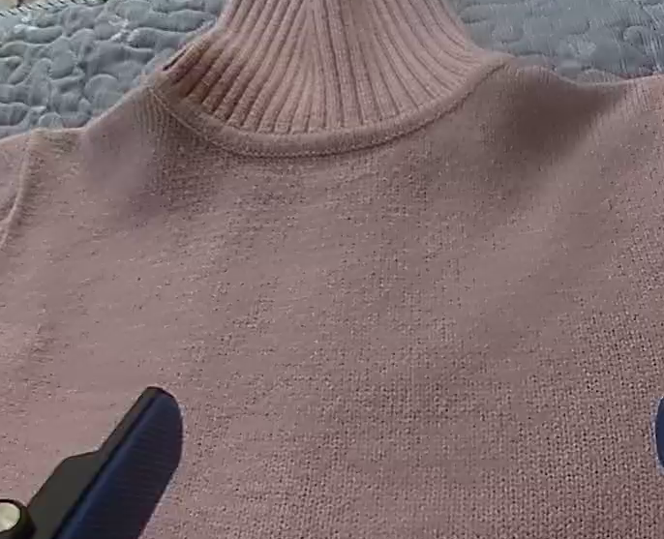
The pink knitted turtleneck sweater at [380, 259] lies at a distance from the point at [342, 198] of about 0.036 m.
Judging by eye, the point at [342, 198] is 0.248 m from the camera.
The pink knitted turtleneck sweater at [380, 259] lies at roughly 0.228 m from the camera.
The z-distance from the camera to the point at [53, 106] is 0.327 m.
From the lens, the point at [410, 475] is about 0.183 m away.
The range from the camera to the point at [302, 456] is 0.194 m.
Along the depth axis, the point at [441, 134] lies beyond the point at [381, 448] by 0.055 m.
